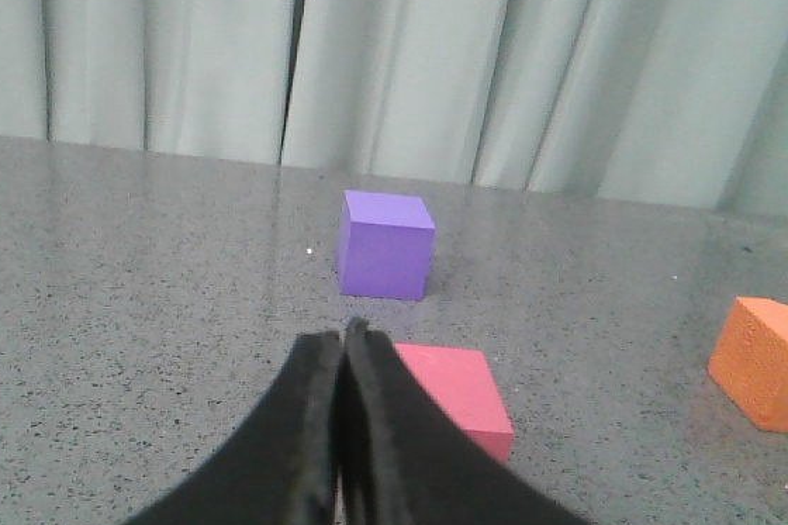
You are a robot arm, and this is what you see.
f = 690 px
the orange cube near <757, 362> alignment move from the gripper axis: 25.9 centimetres right and 15.9 centimetres down
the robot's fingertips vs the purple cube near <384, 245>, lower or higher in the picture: lower
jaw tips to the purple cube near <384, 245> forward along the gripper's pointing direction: 35.8 centimetres
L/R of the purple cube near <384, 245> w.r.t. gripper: right
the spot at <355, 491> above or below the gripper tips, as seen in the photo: below
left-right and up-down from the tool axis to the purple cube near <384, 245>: 3.7 centimetres right and 11.7 centimetres down
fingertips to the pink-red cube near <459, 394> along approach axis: 17.3 centimetres
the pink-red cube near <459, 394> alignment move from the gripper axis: 5.7 centimetres right and 11.4 centimetres down
